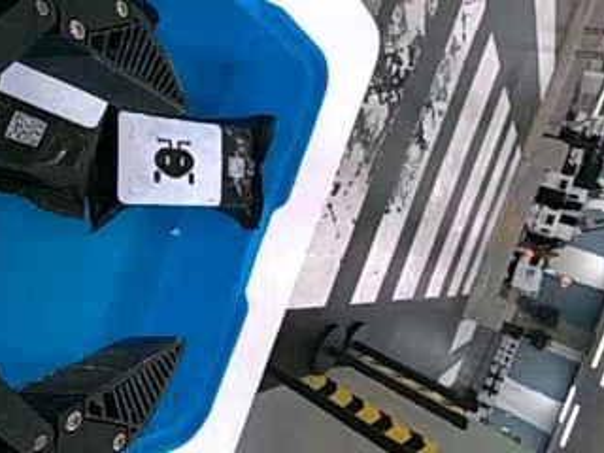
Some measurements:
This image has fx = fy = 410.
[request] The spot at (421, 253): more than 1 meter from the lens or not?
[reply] Yes.
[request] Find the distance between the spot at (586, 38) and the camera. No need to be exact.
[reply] ~5.9 meters.
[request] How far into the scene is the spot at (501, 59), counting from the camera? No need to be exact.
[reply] ~3.4 meters.
